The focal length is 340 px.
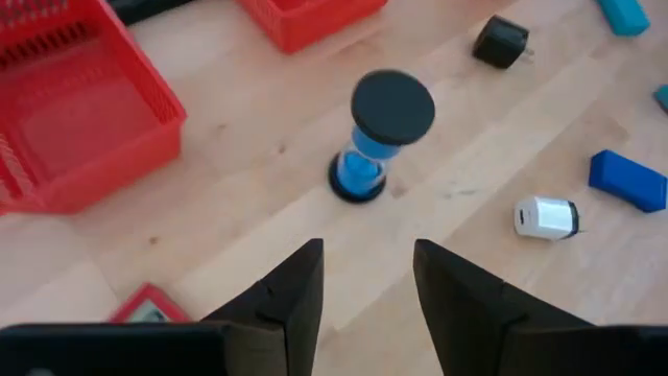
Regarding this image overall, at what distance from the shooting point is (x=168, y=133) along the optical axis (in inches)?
8.12

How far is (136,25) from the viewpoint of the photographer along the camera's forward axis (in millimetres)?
288

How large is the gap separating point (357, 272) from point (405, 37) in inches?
9.40

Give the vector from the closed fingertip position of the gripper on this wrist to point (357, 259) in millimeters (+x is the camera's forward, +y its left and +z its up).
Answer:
(138, -5, -31)

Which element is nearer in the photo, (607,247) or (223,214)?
(223,214)

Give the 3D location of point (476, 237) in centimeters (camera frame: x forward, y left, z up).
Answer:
(27.1, -11.2, -3.7)

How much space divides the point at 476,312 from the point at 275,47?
0.296 meters

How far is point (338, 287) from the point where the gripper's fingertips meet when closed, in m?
0.137

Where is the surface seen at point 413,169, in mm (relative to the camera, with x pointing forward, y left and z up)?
(284, -65, 18)

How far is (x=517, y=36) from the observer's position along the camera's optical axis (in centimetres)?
31.9

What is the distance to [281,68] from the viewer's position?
29.8 cm

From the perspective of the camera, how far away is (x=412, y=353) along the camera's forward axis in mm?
231

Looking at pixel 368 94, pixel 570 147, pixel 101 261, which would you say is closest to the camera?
pixel 368 94

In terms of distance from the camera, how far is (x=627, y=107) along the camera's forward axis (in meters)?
0.357

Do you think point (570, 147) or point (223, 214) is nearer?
point (223, 214)

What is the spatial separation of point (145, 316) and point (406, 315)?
17.1 centimetres

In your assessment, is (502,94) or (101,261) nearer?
(101,261)

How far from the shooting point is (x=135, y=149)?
0.198 metres

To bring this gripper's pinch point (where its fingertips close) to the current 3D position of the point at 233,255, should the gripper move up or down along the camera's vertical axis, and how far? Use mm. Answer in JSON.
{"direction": "down", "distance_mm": 25}

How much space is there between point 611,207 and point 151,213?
15.16 inches

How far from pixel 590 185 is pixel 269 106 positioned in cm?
29.9

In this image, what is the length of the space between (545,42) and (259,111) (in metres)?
0.326

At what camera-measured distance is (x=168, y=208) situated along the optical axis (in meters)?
0.237

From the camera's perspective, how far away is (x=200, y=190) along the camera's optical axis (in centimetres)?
24.5

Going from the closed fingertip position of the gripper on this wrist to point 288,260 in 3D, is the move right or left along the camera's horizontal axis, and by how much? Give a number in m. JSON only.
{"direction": "left", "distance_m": 0.023}

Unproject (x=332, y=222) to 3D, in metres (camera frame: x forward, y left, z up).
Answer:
(0.255, 0.003, -0.023)

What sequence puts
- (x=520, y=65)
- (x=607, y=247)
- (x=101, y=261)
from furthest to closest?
(x=520, y=65)
(x=607, y=247)
(x=101, y=261)
